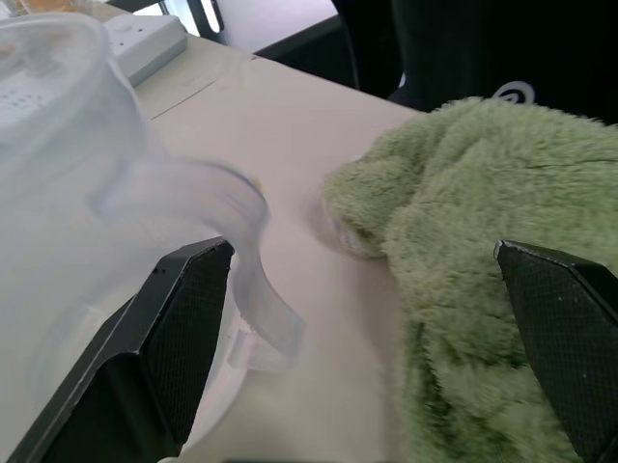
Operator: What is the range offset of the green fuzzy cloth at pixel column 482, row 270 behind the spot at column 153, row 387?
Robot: 44mm
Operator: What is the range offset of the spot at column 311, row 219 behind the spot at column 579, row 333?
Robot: 114mm
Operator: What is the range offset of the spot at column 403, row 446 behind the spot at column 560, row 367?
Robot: 43mm
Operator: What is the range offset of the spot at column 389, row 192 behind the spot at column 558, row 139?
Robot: 44mm
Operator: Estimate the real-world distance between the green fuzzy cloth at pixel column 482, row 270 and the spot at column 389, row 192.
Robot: 53mm
